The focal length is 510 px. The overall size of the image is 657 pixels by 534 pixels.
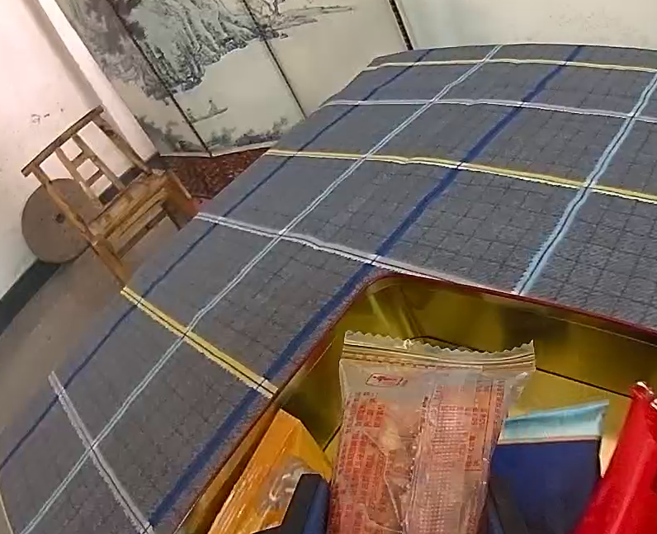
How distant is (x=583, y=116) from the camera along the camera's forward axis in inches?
14.56

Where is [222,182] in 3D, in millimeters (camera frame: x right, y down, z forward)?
(-398, -320, 1861)

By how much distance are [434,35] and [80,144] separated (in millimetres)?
1567

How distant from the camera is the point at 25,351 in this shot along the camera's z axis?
2.24 metres

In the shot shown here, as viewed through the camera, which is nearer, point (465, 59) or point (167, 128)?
point (465, 59)

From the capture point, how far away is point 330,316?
310 mm

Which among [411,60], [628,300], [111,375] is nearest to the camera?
[628,300]

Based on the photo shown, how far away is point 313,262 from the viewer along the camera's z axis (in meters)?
0.36

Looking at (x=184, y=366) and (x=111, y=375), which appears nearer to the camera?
(x=184, y=366)

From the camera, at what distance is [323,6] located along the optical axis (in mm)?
949

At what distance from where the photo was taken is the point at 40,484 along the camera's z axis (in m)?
0.32

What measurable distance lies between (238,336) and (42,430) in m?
0.21

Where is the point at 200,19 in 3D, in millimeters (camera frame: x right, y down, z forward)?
(-364, -688, 1254)

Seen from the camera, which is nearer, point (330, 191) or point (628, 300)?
point (628, 300)

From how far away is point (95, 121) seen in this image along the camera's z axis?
6.230ft

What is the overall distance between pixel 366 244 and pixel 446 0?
593mm

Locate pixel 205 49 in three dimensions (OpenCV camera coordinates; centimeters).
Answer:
(-36.0, -62.9, 133.4)

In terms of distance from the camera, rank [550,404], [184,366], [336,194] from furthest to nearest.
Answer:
[336,194], [184,366], [550,404]

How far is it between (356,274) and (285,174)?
207mm

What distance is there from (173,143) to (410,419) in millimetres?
1926

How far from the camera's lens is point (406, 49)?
869 millimetres

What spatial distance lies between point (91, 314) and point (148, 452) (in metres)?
2.04

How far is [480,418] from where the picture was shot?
11.4 centimetres
